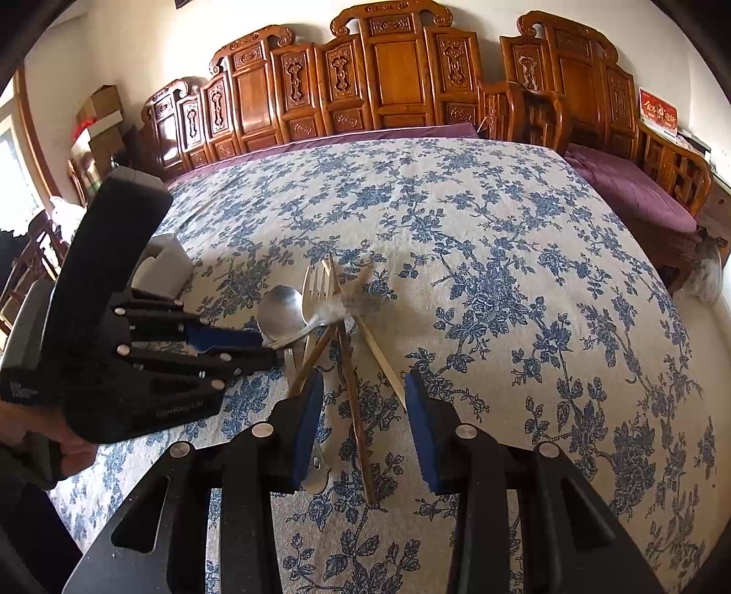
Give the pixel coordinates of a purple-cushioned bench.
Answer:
(635, 188)

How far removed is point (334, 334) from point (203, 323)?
95mm

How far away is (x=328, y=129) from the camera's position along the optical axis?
1076 mm

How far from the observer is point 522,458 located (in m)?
0.065

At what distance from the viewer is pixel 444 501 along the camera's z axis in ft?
0.394

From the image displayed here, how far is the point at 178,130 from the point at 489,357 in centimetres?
192.7

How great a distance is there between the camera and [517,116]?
0.460m

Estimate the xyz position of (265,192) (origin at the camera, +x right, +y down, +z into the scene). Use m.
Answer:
(-0.167, -0.197, 0.428)

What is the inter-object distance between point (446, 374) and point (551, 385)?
74 millimetres

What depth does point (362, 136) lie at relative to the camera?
939 millimetres

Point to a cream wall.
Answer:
(151,50)

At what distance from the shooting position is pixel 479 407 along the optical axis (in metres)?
0.152

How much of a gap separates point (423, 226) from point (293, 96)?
1208 millimetres

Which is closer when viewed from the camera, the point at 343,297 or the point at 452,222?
the point at 343,297

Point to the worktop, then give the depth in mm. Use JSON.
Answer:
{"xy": [503, 256], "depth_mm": 235}

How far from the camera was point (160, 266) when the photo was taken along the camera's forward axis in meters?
0.246

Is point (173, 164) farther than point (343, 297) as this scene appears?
Yes

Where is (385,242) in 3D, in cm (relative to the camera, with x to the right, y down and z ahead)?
(2.2, -6.5, 27.3)

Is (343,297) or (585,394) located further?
(343,297)

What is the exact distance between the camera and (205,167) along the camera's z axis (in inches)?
48.86
